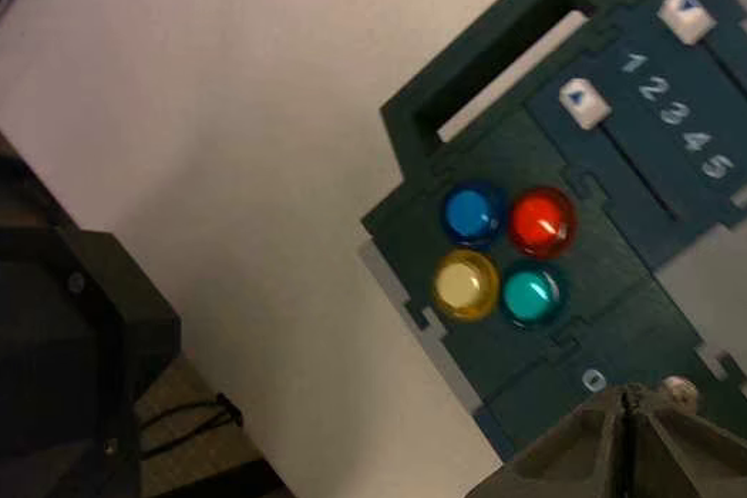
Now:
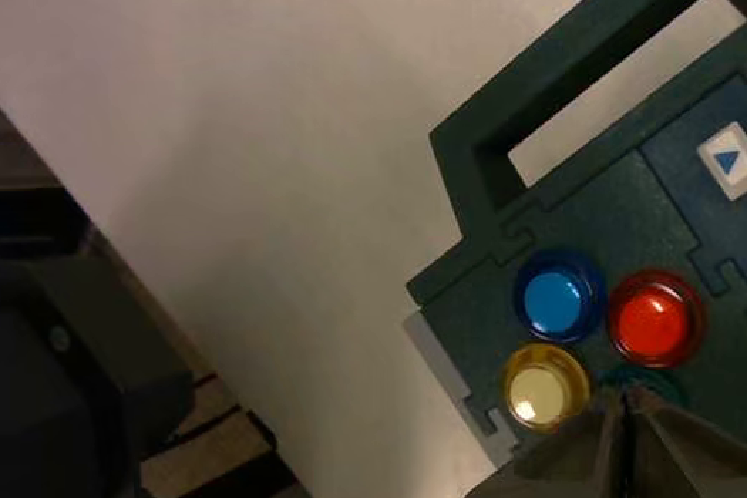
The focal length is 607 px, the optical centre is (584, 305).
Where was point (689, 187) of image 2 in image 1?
[558, 126]
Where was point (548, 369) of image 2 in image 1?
[466, 267]
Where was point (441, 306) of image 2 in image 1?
[387, 233]
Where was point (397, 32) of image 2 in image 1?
[359, 71]
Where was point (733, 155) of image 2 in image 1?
[579, 94]
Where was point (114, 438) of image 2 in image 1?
[115, 360]
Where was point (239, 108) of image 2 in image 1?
[229, 137]
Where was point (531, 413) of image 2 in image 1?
[453, 299]
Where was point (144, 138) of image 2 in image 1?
[145, 167]
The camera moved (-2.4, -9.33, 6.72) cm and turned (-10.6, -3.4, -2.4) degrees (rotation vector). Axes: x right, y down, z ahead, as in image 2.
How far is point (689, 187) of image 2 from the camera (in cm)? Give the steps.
Same point in image 1: (558, 126)
Lens distortion: small
With the camera's turn undone = (558, 126) rotated by (10.6, 3.4, 2.4) degrees = (604, -5)
Shift in y = -5 − 187 = -192 px
Pixels from centre = -5 − 305 = -310 px
Depth = (focal length × move down − pixels from centre × move ahead) / shift = (607 × (-9.33) − (-310) × 6.72) / (-192) = (-5663.31 − (-2083.2)) / (-192) = -3580.11 / (-192) = 18.6 cm
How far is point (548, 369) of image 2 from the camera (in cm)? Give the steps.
Same point in image 1: (466, 267)
Lens distortion: small
With the camera's turn undone = (466, 267) rotated by (10.6, 3.4, 2.4) degrees = (504, 148)
Shift in y = 148 − 369 = -221 px
Pixels from centre = 148 − 305 = -157 px
Depth = (focal length × move down − pixels from centre × move ahead) / shift = (607 × (-9.33) − (-157) × 6.72) / (-221) = (-5663.31 − (-1055.04)) / (-221) = -4608.27 / (-221) = 20.9 cm
